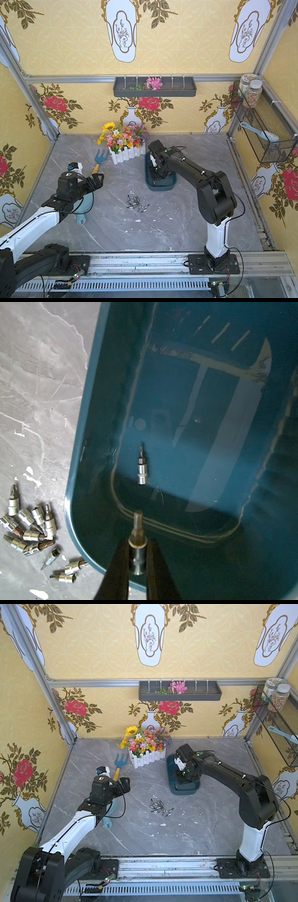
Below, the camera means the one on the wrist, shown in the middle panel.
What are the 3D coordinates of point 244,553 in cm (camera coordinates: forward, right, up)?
(14.9, 7.9, -8.1)

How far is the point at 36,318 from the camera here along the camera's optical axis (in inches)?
6.18

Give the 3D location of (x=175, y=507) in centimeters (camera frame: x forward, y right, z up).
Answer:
(17.8, 2.7, -5.5)

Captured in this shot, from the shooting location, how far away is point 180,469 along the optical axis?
172 millimetres

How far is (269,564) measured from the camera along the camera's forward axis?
0.418 feet

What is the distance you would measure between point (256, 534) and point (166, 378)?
5.73 inches

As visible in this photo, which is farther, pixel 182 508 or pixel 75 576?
pixel 75 576

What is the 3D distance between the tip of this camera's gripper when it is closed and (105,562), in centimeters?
5.2

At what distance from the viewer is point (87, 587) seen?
207mm

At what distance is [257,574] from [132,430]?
14.5 cm

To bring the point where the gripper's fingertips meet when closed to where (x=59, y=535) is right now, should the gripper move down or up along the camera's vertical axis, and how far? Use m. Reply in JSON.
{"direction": "down", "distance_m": 0.046}

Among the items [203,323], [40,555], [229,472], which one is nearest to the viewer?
[203,323]

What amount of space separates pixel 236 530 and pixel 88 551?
137 millimetres

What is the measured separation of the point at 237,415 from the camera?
0.527ft

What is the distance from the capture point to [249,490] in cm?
16.6

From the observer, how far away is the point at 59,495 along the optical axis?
0.188 metres

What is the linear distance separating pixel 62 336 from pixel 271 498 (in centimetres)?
23.1

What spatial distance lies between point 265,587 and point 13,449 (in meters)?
0.259

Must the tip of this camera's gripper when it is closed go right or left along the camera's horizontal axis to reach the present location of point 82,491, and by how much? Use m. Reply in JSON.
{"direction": "left", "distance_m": 0.045}

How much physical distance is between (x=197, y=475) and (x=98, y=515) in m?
0.104

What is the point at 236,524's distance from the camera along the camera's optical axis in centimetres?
17.0

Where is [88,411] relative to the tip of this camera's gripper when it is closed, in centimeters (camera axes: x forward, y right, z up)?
(0.6, -3.0, 7.3)

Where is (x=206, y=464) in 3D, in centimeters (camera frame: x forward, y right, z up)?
(16.9, 5.5, -1.2)

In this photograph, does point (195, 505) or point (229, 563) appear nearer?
point (229, 563)

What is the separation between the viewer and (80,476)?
0.117 metres

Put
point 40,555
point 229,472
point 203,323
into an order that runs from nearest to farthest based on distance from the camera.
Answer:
point 203,323
point 229,472
point 40,555

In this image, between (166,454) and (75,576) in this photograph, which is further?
(75,576)
